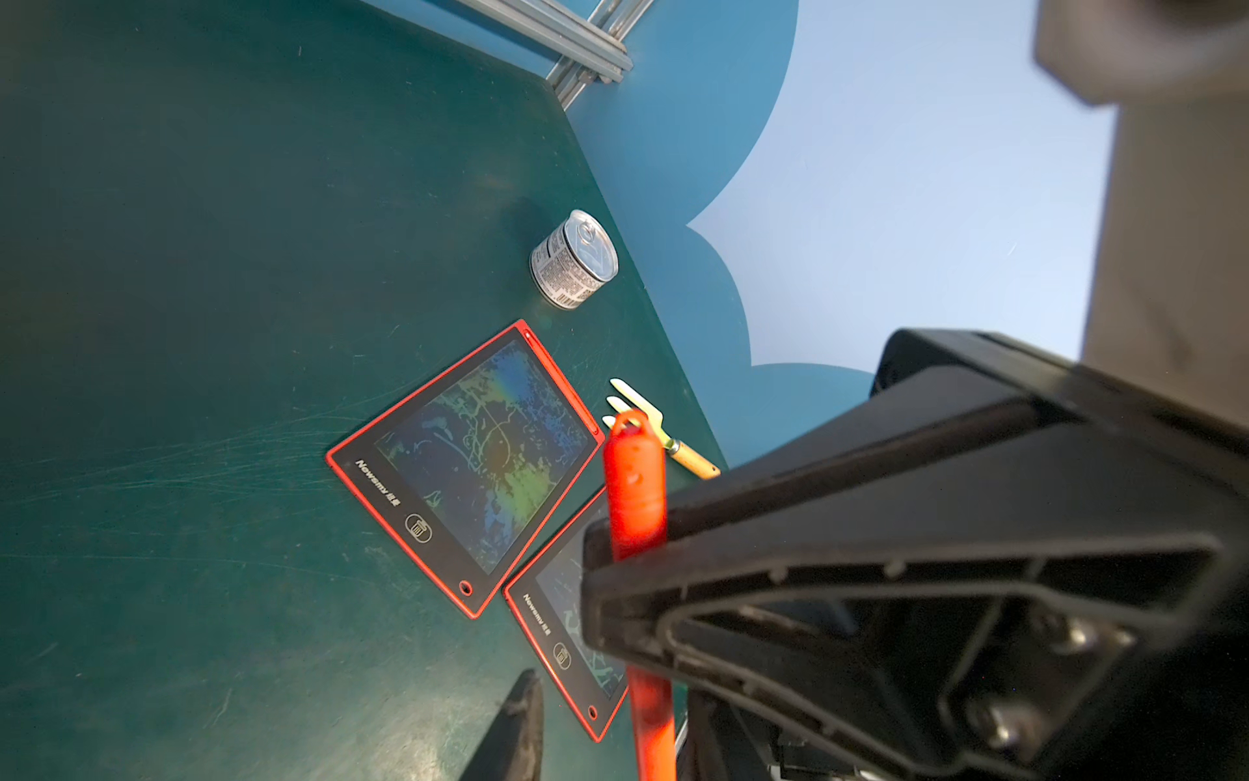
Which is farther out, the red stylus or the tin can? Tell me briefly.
That would be the tin can.
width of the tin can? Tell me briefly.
Approximately 90 millimetres.
